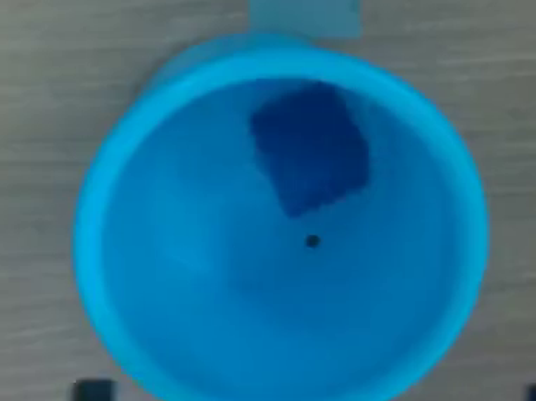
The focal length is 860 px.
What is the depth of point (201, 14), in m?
0.266
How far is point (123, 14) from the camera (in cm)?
26.7
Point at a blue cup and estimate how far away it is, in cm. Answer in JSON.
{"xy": [258, 327], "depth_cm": 25.5}
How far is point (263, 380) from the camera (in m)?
0.229
